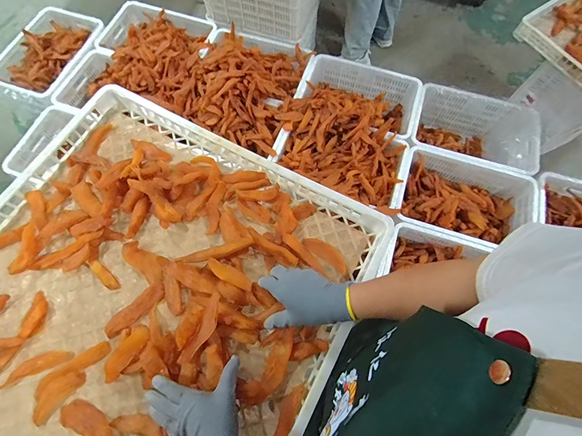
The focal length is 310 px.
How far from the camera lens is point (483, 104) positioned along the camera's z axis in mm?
1390

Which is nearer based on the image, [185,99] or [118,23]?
[185,99]

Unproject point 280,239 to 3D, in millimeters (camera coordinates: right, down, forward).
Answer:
(-20, 41, 573)

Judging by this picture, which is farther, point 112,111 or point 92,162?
point 112,111

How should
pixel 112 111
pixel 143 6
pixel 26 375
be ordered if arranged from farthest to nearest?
pixel 143 6
pixel 112 111
pixel 26 375

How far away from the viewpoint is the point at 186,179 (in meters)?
0.610

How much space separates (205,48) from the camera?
58.37 inches

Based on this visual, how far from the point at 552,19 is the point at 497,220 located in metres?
0.764

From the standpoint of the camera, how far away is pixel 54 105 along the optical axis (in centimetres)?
137.2

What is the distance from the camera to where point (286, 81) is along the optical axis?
4.762 ft

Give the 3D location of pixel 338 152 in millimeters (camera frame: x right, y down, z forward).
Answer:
(201, -280, 1310)

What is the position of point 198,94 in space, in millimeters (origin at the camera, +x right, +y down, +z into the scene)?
(-401, -539, 1333)

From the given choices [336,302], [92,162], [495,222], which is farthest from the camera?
[495,222]

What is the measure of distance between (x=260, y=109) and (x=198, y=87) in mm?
288

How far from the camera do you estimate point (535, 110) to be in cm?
132.7

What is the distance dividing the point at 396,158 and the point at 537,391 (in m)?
1.244

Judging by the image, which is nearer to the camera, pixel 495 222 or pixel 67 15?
pixel 495 222

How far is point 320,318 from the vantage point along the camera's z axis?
452 mm

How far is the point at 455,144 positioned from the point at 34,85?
1.970 m

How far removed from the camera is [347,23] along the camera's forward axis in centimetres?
163.8

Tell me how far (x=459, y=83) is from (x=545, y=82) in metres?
0.609

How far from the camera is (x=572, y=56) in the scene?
1.054 meters

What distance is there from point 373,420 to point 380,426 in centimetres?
1.2
